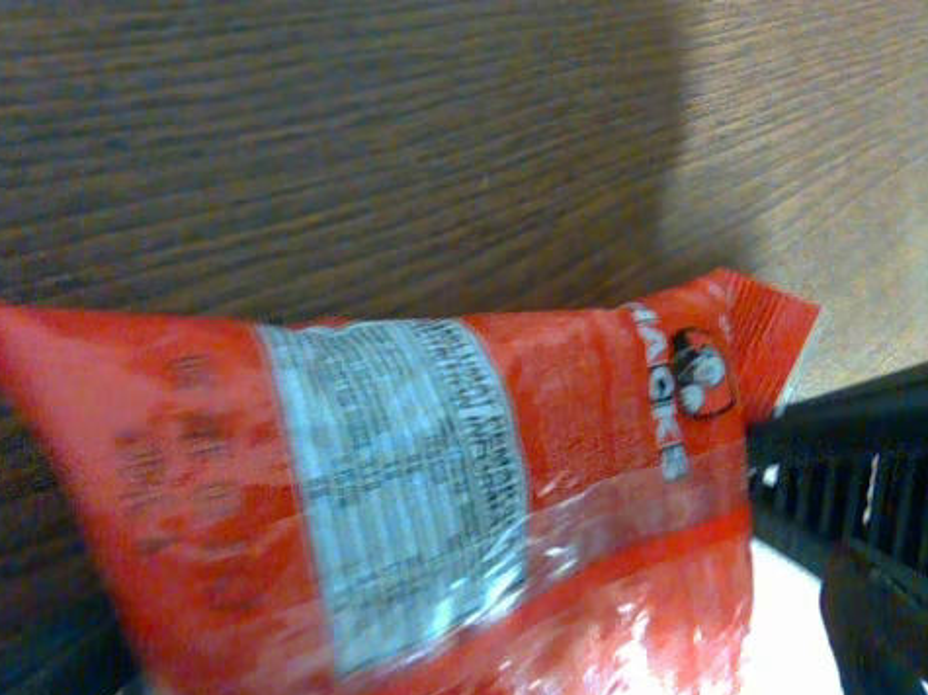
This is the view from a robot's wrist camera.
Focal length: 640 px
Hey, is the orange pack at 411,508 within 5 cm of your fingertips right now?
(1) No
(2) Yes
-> 2
